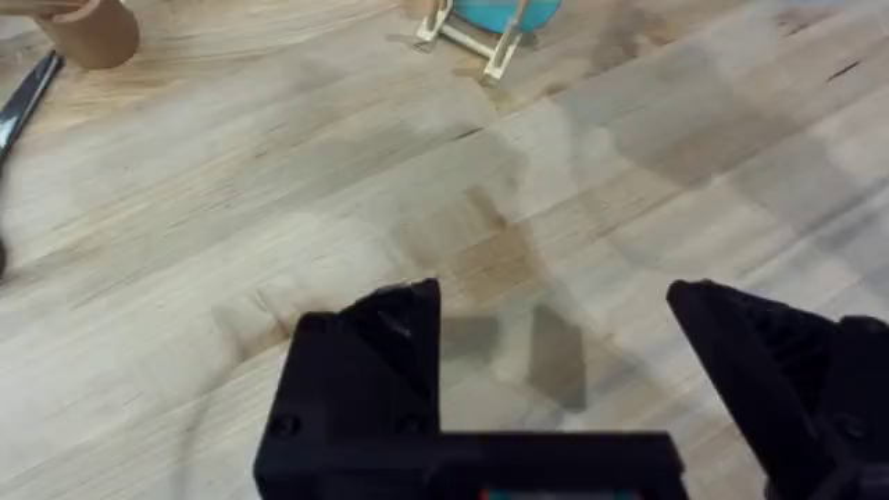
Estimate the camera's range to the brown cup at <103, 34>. around 38.3 centimetres
